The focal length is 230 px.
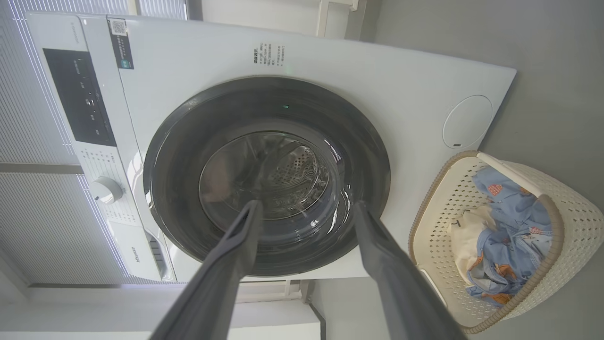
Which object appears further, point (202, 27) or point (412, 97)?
point (412, 97)

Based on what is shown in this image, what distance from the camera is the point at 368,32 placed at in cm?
96.7

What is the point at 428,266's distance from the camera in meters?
0.480

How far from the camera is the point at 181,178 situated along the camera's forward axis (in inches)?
16.30

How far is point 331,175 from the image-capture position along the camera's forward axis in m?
0.484

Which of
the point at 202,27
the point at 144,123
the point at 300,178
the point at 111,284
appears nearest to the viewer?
the point at 202,27

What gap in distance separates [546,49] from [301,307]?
1.977 metres

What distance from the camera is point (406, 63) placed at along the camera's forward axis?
1.226 feet

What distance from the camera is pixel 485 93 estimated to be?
0.418 meters

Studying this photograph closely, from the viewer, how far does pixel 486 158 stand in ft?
1.091

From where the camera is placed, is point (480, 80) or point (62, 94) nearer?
point (62, 94)

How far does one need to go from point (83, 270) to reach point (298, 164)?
186.3 cm

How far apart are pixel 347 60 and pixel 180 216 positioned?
41.9 centimetres

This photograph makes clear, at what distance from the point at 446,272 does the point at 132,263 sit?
695 mm

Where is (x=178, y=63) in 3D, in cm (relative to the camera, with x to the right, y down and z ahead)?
(-17.9, -15.8, 33.3)

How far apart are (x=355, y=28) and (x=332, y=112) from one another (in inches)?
33.47

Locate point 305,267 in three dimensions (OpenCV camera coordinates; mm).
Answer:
(12, 231, 554)

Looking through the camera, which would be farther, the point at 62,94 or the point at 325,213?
the point at 325,213

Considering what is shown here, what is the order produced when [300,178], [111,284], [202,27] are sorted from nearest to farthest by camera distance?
1. [202,27]
2. [300,178]
3. [111,284]

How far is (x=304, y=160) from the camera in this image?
49.0 centimetres

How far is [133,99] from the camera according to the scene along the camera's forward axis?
35.1 cm

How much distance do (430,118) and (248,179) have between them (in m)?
0.378

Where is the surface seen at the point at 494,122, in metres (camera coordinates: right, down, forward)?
(0.397, -0.100, 0.461)
